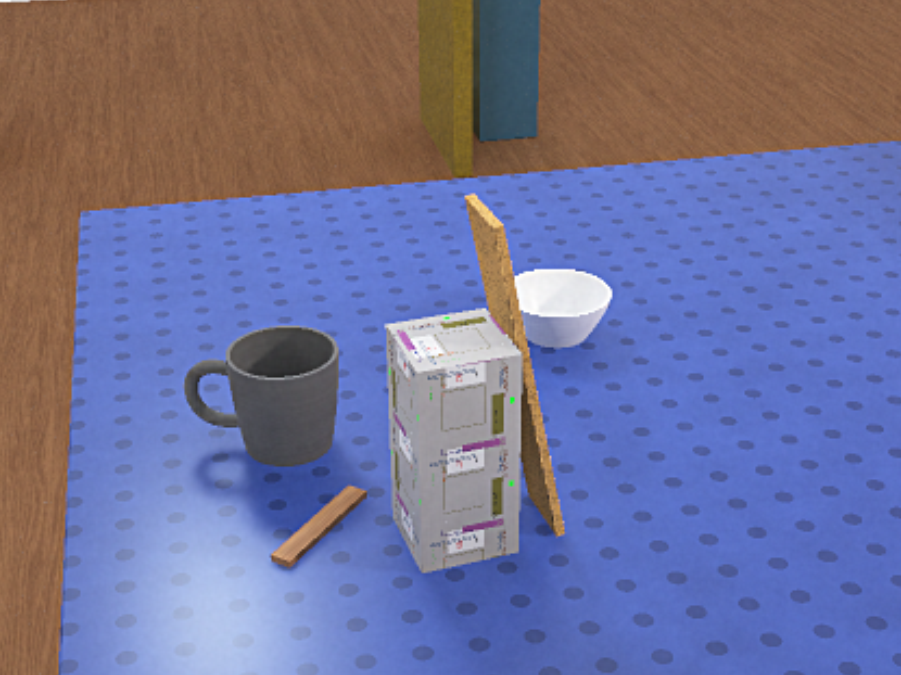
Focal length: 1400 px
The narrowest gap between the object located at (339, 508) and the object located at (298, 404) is 2 inches.
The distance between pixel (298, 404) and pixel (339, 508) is 3 inches.
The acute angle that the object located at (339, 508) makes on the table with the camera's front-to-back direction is 30 deg.
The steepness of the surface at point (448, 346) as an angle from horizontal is 0 deg.
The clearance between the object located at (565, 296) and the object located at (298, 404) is 7 inches.
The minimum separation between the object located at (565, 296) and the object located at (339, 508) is 9 inches.
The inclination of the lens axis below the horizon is 28 deg.
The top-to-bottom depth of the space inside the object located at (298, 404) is 3 inches.
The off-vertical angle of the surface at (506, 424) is 0 deg.
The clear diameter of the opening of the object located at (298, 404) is 3 inches.
